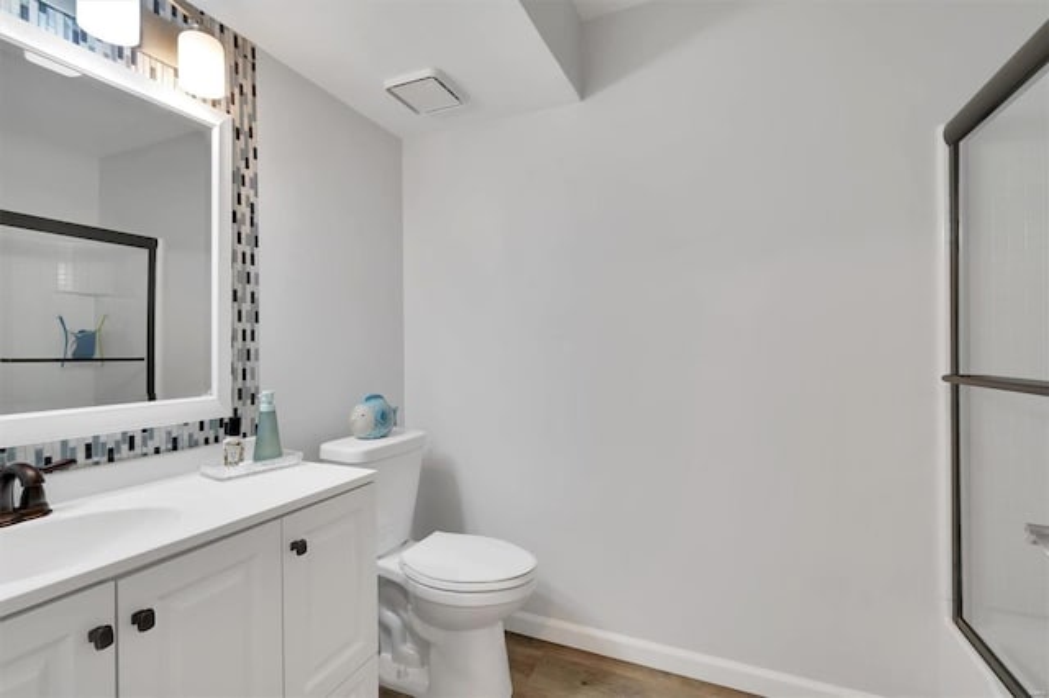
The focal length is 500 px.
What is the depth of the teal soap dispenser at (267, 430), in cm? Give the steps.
Edge pixels: (267, 390), (267, 460)
Actual span: about 21.0 cm
Apparent span = 460 - 390 = 70 px
Distance = focal length * actual span / apparent span = 500 * 21.0 / 70 = 150.0 cm
